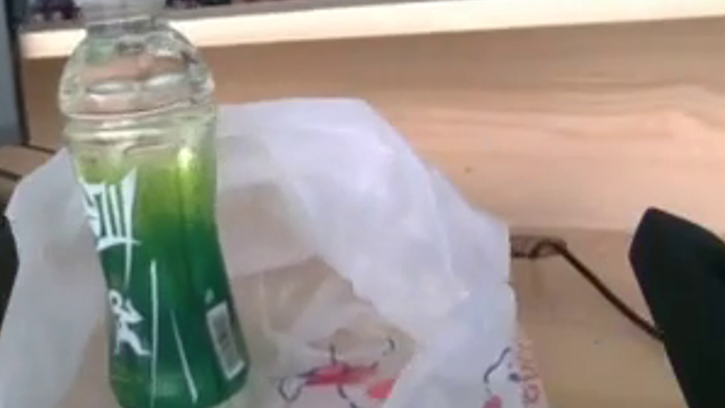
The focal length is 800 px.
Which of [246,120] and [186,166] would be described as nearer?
[186,166]

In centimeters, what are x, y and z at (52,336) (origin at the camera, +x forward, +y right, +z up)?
(39.8, -16.2, -6.9)

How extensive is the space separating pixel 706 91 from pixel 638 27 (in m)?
0.062

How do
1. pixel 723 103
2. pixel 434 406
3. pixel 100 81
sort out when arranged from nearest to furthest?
1. pixel 434 406
2. pixel 100 81
3. pixel 723 103

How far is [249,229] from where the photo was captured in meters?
0.471

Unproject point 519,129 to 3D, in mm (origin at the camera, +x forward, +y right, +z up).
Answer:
(619, 115, 54)

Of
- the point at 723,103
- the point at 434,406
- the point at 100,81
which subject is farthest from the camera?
the point at 723,103

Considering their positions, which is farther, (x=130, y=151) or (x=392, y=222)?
(x=392, y=222)

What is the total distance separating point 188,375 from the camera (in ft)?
1.250

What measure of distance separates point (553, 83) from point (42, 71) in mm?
428

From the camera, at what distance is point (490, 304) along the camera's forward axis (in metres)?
0.327

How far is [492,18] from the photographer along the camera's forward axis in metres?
0.504

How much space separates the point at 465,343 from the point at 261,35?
31.6 cm

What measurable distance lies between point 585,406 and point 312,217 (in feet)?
0.565

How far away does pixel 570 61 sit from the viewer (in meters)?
0.591

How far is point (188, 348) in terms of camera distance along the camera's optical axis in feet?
1.245

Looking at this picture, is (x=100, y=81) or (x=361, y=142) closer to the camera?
(x=100, y=81)

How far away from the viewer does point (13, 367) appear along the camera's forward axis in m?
0.349

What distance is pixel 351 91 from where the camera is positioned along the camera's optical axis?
0.646 m

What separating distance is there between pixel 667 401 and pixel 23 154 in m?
0.608

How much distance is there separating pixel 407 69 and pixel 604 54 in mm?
139

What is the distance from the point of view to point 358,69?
0.637m

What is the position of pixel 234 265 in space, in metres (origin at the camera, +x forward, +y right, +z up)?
(0.484, -0.079, -0.038)
